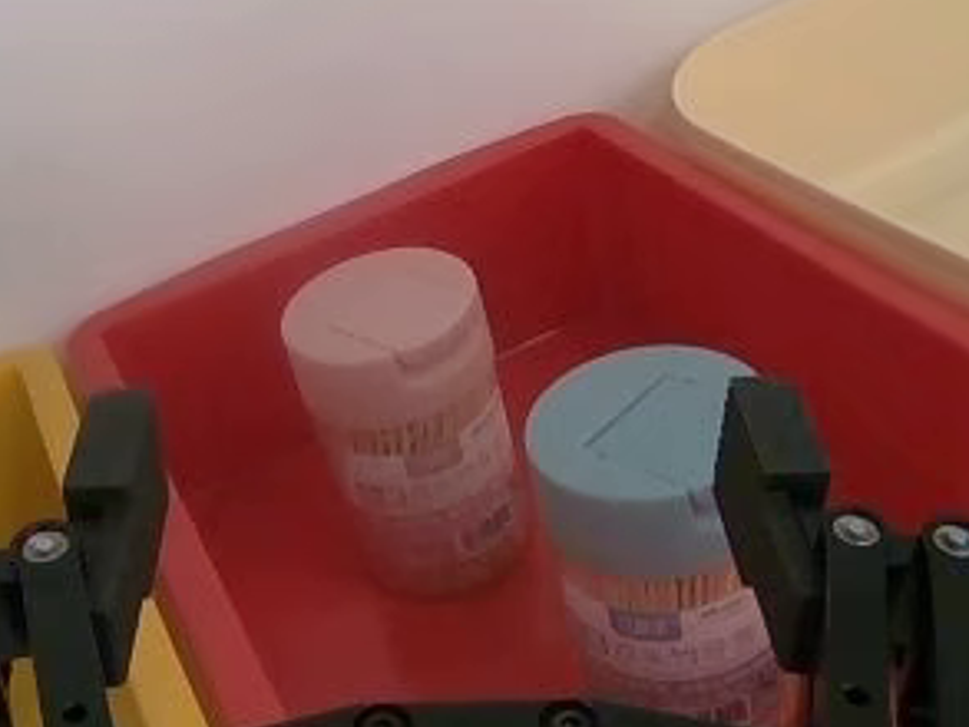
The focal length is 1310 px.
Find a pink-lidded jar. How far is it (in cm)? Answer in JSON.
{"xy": [401, 418], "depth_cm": 31.1}
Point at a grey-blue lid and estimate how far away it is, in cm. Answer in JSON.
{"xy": [646, 550], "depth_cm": 24.5}
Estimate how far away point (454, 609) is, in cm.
34.5
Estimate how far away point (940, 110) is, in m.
0.467
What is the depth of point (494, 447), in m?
0.330
